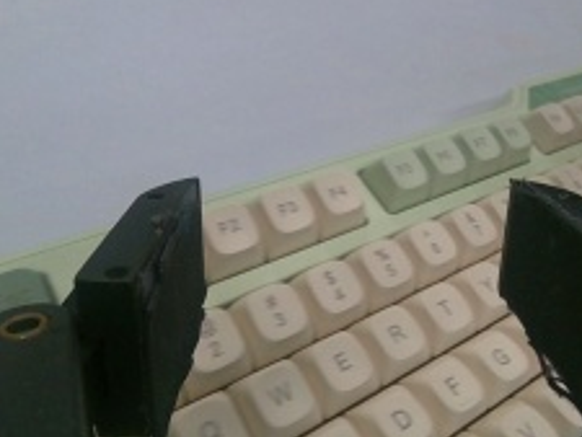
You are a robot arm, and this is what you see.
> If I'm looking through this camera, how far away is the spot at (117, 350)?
0.07 meters
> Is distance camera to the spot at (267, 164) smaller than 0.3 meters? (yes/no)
yes
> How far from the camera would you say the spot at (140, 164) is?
0.22 meters
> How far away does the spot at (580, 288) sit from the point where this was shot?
0.08 meters
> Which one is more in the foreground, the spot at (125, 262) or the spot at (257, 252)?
the spot at (125, 262)
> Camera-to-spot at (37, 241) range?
0.18 meters
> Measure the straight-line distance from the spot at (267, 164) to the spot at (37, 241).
0.09 meters
